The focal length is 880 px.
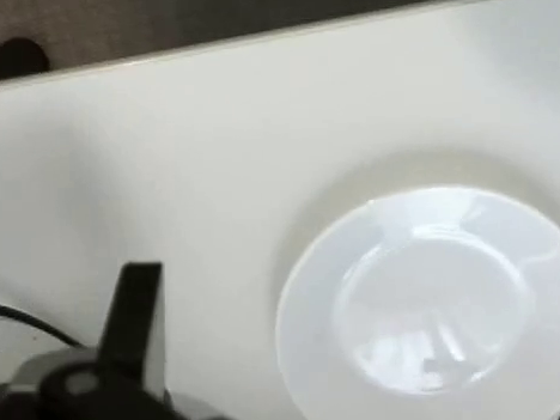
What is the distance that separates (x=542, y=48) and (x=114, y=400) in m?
0.37

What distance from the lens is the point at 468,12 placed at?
0.43 m

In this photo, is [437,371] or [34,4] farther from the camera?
[34,4]

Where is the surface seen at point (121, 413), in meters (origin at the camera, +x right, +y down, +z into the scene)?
(-0.020, 0.026, 0.110)

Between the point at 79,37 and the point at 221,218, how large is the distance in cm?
73.9

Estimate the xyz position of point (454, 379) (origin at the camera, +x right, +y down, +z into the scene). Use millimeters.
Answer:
(95, 94, 492)

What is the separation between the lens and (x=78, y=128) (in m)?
0.45

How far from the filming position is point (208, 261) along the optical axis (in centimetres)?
47.4

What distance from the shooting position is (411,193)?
1.463 ft

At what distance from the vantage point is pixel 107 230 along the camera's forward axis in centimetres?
46.8

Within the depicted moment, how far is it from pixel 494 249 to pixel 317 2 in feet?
2.35

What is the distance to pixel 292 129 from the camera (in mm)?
449

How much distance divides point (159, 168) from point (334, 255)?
0.10 m

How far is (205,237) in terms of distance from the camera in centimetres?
46.9

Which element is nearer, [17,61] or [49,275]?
[49,275]

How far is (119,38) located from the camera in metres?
1.13

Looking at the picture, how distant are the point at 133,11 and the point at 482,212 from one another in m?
0.77

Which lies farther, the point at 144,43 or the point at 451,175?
the point at 144,43

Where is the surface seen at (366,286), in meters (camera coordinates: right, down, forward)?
(0.046, 0.041, 0.471)

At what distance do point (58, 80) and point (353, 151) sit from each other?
0.15 m

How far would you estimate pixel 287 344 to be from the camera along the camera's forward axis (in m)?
0.47
